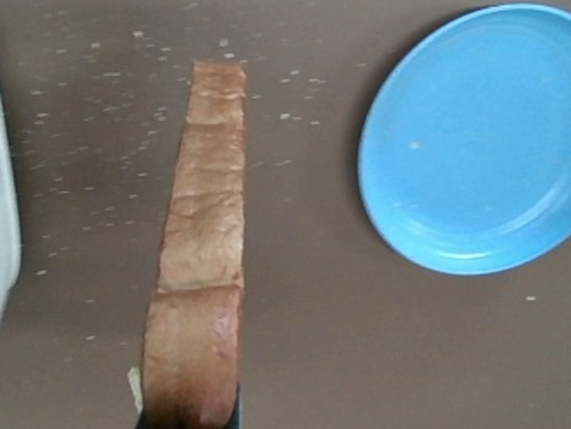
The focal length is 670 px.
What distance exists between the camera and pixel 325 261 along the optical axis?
50.6cm

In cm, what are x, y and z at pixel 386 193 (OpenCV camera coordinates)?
(7.0, -1.5, 47.9)

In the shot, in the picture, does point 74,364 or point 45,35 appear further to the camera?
point 74,364

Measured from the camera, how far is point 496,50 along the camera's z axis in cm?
45.5

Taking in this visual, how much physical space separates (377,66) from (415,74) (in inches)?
1.01

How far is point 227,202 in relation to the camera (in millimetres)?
155

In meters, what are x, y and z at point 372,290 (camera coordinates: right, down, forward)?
(0.066, 0.058, 0.528)

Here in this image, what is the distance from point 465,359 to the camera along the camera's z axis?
581mm

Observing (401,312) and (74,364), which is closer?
(74,364)

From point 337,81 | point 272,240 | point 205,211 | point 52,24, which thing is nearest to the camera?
point 205,211

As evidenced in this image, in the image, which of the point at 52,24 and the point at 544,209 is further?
the point at 544,209

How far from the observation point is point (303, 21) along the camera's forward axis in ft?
1.389

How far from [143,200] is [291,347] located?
0.172 m

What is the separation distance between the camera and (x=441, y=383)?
0.587 meters

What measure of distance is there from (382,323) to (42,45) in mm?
331

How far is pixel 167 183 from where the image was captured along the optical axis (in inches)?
17.65

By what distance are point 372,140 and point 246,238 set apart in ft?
0.370

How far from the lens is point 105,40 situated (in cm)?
39.8

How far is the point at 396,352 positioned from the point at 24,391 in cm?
29.3

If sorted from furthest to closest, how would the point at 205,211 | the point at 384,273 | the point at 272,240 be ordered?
1. the point at 384,273
2. the point at 272,240
3. the point at 205,211

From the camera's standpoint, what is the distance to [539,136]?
1.616 ft

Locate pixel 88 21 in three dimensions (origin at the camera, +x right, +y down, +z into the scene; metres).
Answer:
(-0.120, -0.117, 0.390)

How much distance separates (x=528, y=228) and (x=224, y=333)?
43.4 centimetres
